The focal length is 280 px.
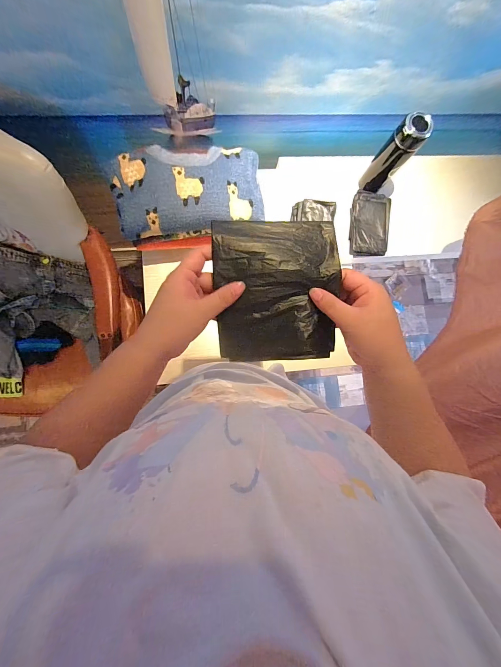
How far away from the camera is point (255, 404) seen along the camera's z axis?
285 mm

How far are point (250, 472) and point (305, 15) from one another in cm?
72.8

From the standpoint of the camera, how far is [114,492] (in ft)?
0.669

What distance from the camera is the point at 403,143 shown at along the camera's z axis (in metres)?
0.618

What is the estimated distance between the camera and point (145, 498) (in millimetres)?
197

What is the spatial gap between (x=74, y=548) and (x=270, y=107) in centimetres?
85.1

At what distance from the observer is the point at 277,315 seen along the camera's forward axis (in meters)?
0.334

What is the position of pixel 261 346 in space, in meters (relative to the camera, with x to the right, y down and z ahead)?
(0.013, 0.015, 0.341)

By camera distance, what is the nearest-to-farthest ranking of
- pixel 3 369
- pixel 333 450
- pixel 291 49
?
pixel 333 450 < pixel 291 49 < pixel 3 369

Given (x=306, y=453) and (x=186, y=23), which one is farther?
(x=186, y=23)

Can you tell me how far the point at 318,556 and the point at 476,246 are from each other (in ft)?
2.415

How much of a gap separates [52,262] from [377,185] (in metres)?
0.933

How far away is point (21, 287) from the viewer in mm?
824

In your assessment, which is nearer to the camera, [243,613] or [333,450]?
[243,613]

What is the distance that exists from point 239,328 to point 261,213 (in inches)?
17.54

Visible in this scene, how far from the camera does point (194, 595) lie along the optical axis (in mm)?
163

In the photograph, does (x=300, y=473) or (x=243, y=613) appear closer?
(x=243, y=613)

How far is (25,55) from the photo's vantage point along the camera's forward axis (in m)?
0.544

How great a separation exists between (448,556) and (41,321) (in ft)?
3.486

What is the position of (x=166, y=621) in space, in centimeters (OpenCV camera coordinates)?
(-4.5, 15.5, 15.3)

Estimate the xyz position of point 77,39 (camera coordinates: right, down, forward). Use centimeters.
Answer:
(-32.5, -55.4, 53.4)

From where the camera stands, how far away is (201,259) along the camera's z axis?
32.3 centimetres

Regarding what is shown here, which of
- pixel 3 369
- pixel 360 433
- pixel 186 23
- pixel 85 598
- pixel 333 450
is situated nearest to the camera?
pixel 85 598
